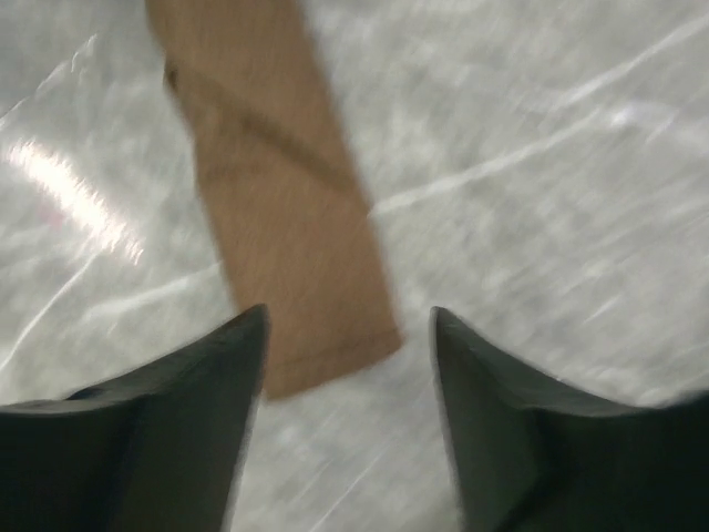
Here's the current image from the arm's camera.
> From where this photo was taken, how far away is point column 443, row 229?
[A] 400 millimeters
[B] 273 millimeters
[B]
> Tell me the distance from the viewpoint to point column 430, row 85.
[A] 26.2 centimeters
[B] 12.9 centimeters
[A]
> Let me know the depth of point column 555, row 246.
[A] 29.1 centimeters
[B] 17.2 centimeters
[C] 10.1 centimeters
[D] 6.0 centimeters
[A]
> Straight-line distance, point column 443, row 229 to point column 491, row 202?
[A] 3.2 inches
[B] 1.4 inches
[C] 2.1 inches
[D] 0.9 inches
[B]
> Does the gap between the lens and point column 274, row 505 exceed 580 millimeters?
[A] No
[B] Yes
[A]
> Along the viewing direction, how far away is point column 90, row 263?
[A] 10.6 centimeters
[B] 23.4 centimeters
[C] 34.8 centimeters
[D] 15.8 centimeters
[B]
